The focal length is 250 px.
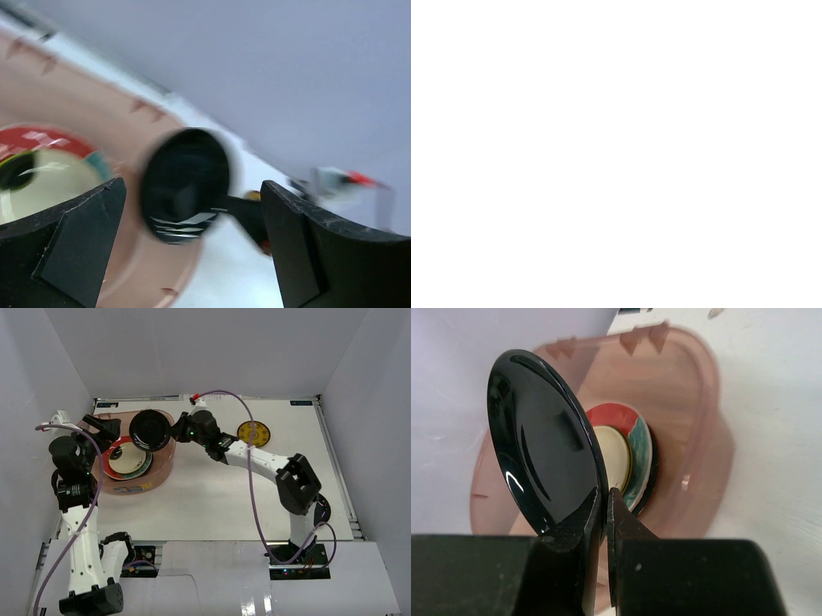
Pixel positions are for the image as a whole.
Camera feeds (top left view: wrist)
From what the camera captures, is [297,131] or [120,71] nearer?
[120,71]

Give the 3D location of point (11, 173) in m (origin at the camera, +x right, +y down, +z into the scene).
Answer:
(-0.259, 0.024, 0.342)

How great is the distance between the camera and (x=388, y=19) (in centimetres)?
52.1

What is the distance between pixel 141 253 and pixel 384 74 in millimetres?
707

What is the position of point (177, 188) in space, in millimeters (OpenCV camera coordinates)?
(-30, 41, 319)

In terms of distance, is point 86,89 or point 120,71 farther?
point 120,71

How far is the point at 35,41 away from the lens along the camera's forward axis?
505mm

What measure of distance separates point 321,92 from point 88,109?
0.596 metres

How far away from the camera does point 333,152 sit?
0.912m

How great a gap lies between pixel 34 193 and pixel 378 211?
981 mm

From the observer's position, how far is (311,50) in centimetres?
59.0

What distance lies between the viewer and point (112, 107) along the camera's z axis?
41.1cm

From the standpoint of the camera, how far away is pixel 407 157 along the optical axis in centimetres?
84.5

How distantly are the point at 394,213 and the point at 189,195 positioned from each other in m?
0.813

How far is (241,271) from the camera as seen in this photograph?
61.9 cm

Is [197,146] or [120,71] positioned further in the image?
[120,71]

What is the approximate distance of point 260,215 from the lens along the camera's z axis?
0.335m
